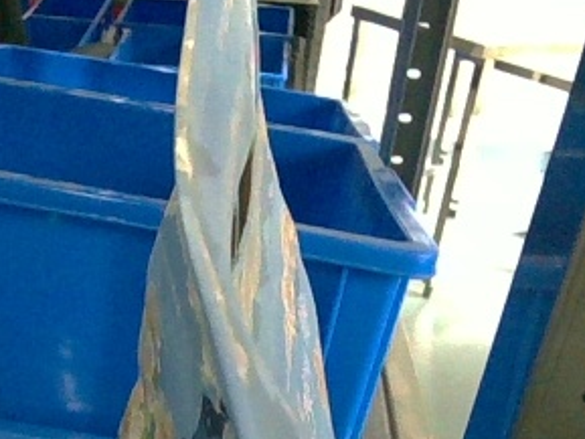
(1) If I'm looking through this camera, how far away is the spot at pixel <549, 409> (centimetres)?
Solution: Its depth is about 28.1 centimetres.
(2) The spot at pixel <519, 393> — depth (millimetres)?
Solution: Approximately 285 millimetres.
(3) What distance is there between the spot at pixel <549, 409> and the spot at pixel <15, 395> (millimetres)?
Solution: Roughly 295 millimetres.
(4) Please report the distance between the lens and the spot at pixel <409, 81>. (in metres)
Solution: The depth is 0.882 metres.
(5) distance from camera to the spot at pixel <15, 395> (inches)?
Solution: Close to 17.4 inches.
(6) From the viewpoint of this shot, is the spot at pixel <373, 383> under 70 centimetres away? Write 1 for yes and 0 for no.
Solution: 1
